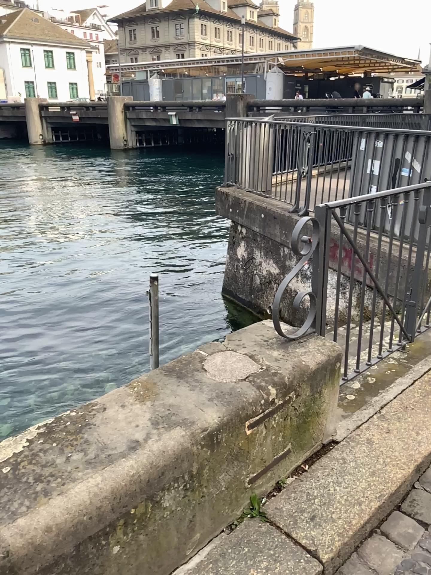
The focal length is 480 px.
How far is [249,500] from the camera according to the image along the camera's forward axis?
179 cm

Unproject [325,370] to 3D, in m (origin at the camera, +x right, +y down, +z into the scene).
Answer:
(0.47, 0.38, 2.03)

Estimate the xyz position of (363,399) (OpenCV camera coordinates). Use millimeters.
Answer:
(769, 611, 2469)

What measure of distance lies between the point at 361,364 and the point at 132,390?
1.58 metres

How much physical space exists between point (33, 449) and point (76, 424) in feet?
0.50

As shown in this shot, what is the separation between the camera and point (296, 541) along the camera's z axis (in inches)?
65.7

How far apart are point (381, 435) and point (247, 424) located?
841 millimetres

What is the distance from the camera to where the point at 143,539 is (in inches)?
56.7

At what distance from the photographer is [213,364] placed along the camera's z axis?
190cm

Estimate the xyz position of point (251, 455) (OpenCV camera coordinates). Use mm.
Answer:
(136, 645, 1769)

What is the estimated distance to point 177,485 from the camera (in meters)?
1.50

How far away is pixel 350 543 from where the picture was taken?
173 cm

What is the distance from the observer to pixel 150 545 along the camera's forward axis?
4.82ft

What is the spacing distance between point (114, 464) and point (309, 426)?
99 centimetres

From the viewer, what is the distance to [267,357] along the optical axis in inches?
77.4

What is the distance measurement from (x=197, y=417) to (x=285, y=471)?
601mm

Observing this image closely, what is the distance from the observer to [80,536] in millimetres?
1251
